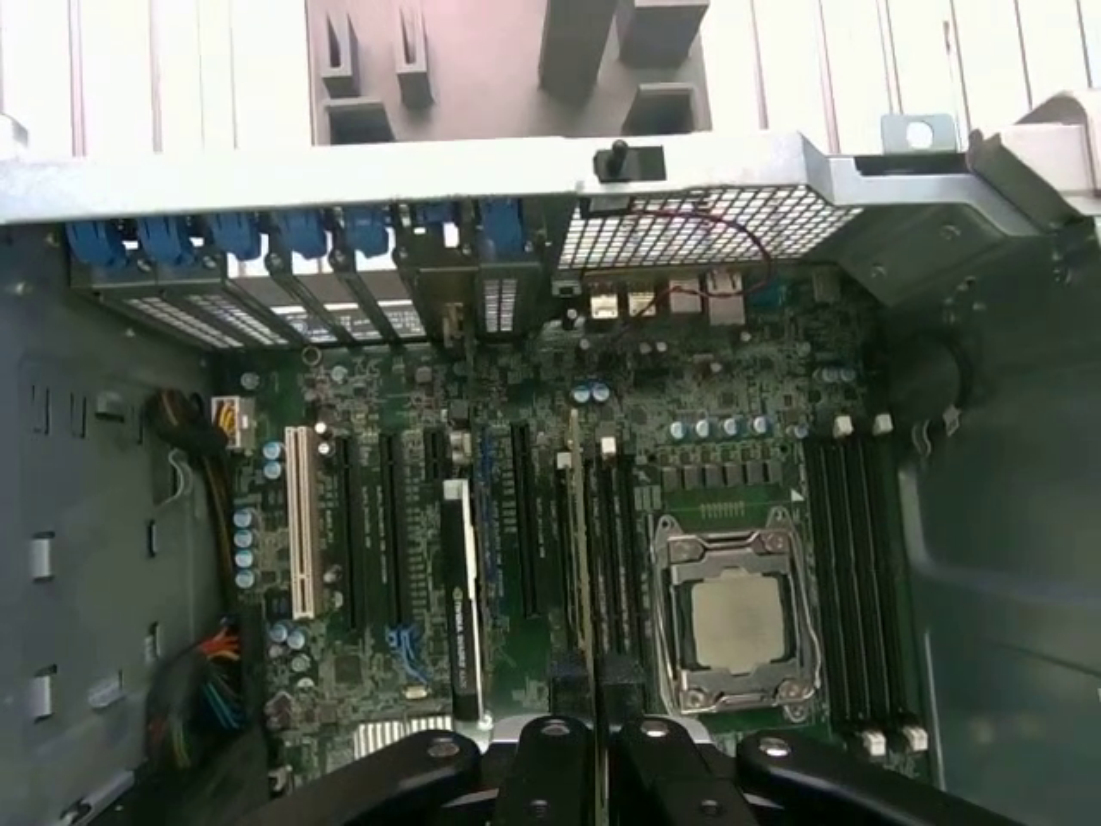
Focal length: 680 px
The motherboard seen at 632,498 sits 33 centimeters from the camera.
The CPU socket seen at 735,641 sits 32 centimeters from the camera.
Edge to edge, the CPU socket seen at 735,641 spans 7 centimeters.
